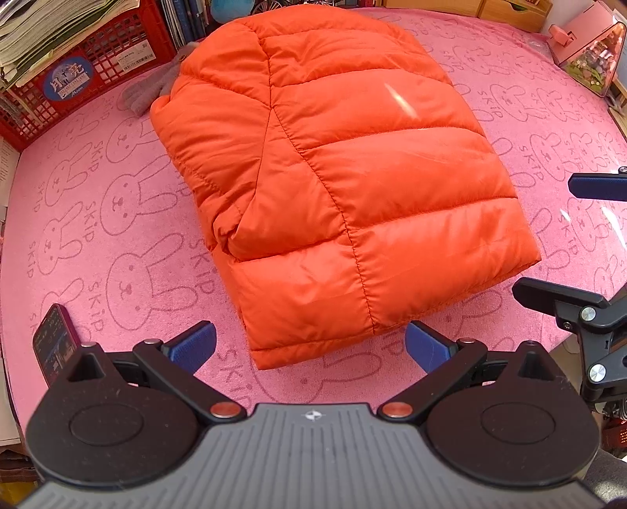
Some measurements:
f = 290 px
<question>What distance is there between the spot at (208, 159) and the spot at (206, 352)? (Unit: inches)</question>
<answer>about 4.4 inches</answer>
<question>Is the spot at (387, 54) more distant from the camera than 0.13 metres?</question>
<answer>yes</answer>
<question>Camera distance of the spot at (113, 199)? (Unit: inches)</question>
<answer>about 10.5 inches</answer>
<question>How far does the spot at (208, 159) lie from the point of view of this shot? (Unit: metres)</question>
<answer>about 0.165 metres</answer>
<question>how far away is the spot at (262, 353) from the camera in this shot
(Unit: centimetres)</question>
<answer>about 15.8 centimetres</answer>
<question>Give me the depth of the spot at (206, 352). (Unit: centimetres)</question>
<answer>about 12.1 centimetres</answer>
